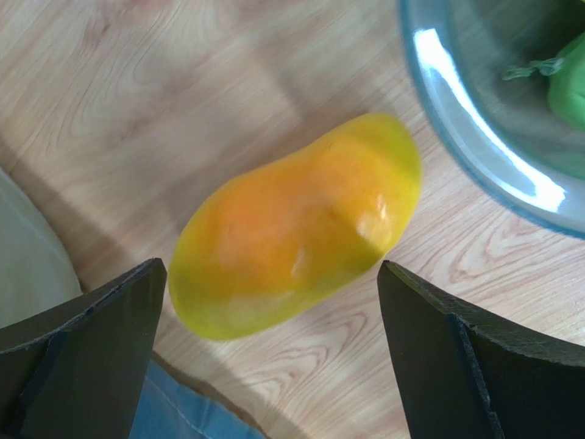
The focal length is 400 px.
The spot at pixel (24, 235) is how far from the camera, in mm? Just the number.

173

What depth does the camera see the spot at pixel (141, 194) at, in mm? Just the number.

190

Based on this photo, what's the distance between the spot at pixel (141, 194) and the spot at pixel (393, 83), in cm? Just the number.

12.8

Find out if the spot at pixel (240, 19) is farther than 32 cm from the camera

Nope

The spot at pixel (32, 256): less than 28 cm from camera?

Yep

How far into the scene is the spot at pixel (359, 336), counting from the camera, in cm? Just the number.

22.2

